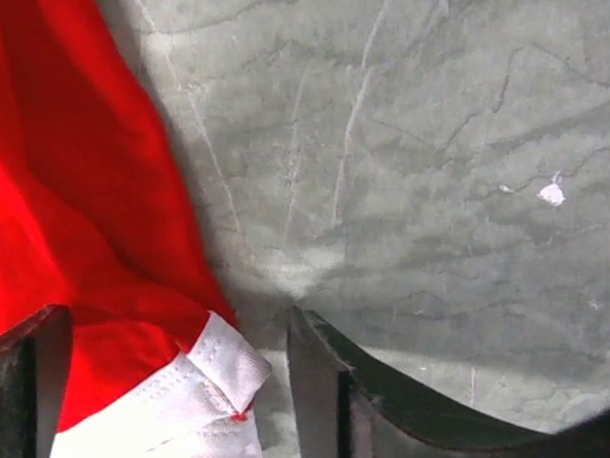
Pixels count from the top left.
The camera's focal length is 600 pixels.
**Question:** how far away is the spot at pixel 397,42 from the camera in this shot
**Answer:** 0.117 m

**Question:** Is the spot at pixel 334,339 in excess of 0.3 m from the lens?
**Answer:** no

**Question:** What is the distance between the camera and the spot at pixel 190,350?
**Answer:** 0.138 m

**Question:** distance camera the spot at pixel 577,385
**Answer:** 0.144 m

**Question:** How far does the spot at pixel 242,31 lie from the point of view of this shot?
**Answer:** 0.122 m

